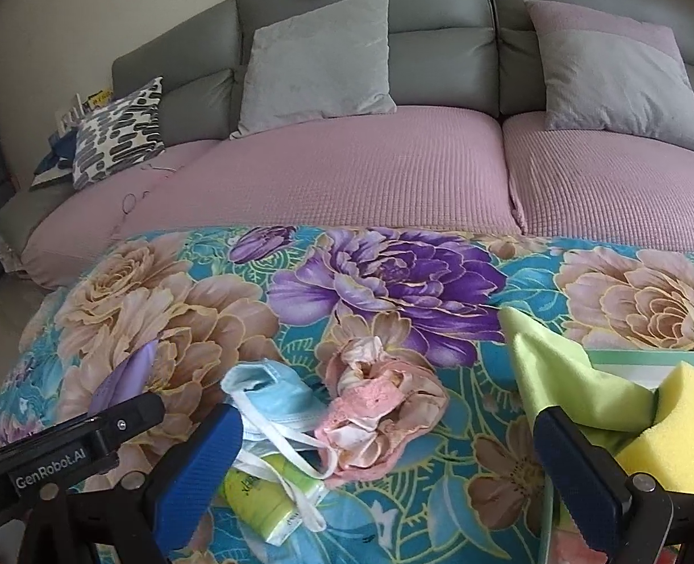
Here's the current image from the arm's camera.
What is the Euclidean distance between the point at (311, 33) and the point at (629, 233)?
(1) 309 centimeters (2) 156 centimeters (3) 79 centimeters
3
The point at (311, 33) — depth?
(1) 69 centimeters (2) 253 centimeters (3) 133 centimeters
1
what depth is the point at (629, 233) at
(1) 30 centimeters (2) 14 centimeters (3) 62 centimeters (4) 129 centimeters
1
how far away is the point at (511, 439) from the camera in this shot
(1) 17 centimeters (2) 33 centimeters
1
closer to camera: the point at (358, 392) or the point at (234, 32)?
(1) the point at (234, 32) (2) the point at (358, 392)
2
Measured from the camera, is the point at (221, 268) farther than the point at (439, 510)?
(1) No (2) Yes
2
